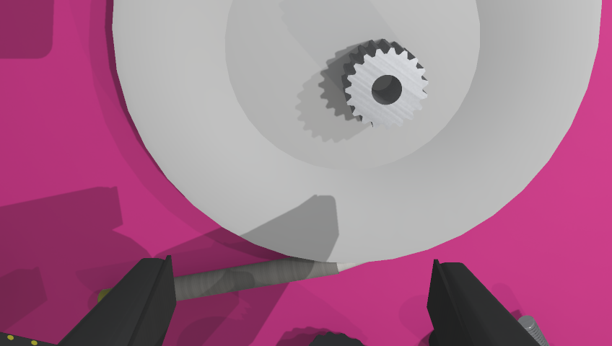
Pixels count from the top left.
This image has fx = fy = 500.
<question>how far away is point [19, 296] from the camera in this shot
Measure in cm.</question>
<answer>Looks like 22.9 cm.</answer>
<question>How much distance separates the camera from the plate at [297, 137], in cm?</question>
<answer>Roughly 19.4 cm from the viewpoint.</answer>
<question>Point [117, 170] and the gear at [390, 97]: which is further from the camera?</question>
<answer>That would be point [117, 170].</answer>
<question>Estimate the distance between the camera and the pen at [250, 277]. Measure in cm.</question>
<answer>Estimated at 21.3 cm.</answer>
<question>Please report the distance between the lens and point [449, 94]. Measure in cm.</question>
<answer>18.8 cm, roughly.</answer>
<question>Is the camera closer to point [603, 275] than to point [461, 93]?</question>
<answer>No</answer>
